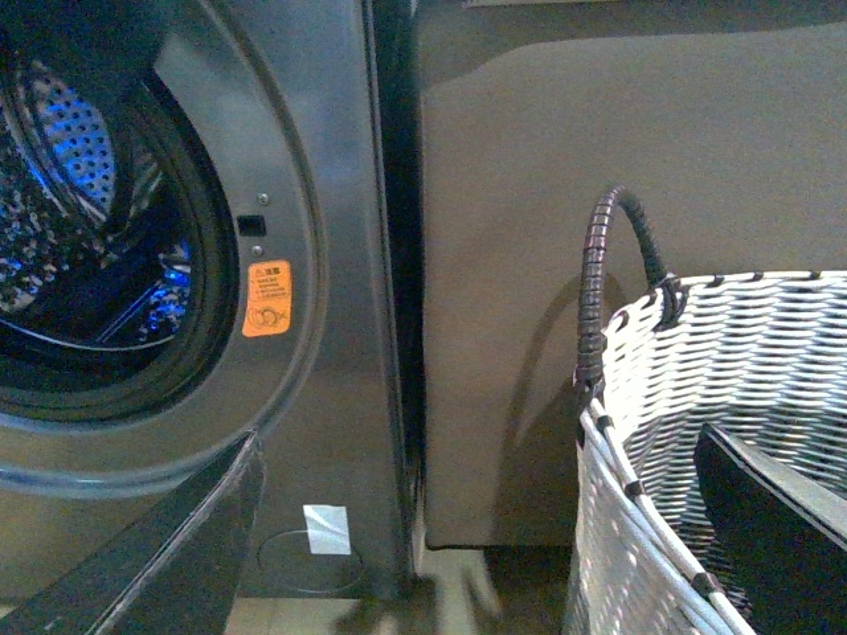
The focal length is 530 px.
Query: How far does the TCP still need to travel forward to reach the level of the woven basket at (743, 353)?
Result: ~26.6 cm
Query: The gripper must shift which way to line up with the woven basket, left or right?
Result: right
